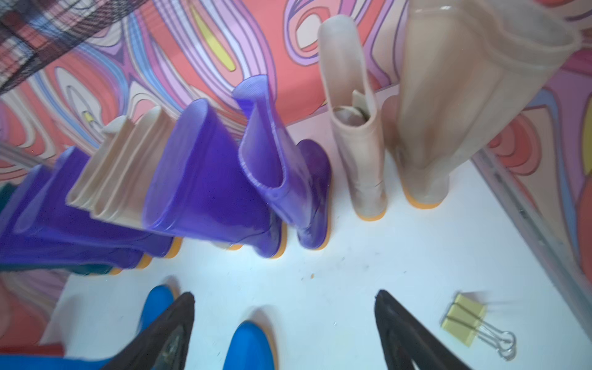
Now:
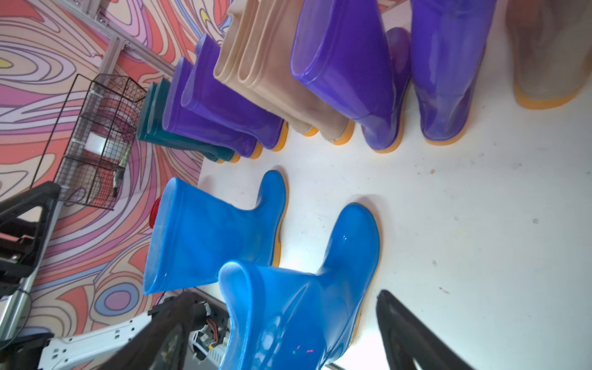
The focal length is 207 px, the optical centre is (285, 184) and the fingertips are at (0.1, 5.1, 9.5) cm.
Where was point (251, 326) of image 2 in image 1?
out of view
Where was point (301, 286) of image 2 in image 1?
out of view
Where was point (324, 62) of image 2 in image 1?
[178, 212]
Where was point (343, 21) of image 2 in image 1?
[199, 173]
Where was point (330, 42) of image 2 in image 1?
[182, 195]
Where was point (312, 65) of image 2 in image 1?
[161, 219]
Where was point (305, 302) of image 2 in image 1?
out of view
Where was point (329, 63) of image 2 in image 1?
[184, 212]
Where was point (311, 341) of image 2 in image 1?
out of view
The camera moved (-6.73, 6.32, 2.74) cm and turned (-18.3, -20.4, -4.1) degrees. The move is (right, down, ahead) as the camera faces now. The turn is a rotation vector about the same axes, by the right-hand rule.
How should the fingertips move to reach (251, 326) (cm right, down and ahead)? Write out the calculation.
Match in image 1: out of view, so can't triangulate
Depth ≈ 16.9 cm
Right of the camera ≈ -2.8 cm
Down from the camera ≈ 10.8 cm
From the fingertips = (right, down, depth) - fingertips = (-2.8, 10.8, 16.9) - (0.1, 5.1, 9.5) = (-2.9, 5.7, 7.4) cm
Is that point where the fingertips would close? no
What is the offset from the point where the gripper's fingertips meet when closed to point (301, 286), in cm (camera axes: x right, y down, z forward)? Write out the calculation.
Match in image 1: out of view, so can't triangulate
Depth ≈ 22.8 cm
Right of the camera ≈ 1.7 cm
Down from the camera ≈ 10.4 cm
From the fingertips = (right, down, depth) - fingertips = (1.7, 10.4, 22.8) - (0.1, 5.1, 9.5) = (1.6, 5.3, 13.3) cm
Is that point where the fingertips would close? no
